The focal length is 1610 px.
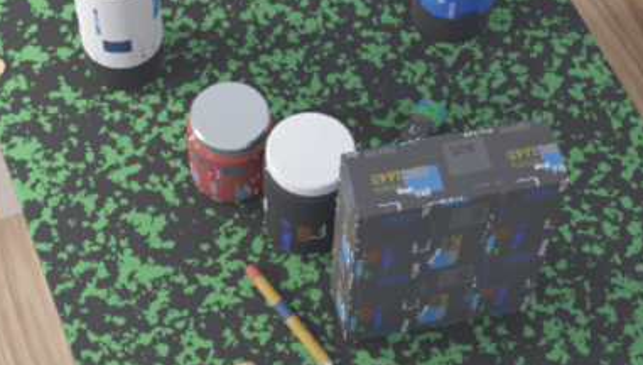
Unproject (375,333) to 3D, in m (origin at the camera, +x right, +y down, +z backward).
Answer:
(0.046, 0.129, -1.397)

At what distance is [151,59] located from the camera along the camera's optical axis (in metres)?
1.494

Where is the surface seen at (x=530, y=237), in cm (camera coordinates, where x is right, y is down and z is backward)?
(16.4, 4.3, -129.5)

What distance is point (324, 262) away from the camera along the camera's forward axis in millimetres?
1437

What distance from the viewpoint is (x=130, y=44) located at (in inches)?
57.22

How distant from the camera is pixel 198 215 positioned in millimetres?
1456

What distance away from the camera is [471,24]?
153.2 cm

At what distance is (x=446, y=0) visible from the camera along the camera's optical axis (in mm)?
1496

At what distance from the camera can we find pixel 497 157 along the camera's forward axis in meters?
1.230

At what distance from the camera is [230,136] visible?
4.550ft

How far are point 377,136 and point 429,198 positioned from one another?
297 millimetres

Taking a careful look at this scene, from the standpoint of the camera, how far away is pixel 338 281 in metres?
1.371

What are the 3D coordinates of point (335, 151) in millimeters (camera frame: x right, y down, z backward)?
(11, -26, -1349)
